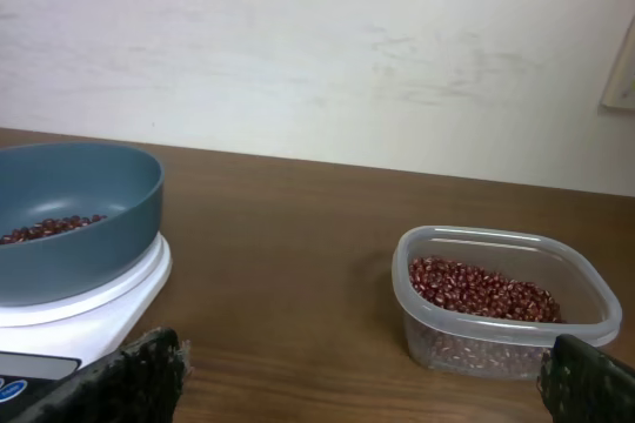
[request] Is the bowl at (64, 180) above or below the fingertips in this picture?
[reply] The bowl at (64, 180) appears above the fingertips in the picture.
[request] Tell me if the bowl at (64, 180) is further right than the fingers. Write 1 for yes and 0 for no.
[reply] 0
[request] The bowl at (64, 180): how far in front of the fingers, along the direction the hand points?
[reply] Looking down the gripper's axis, the fingertips are behind the bowl at (64, 180) by 25.4 cm.
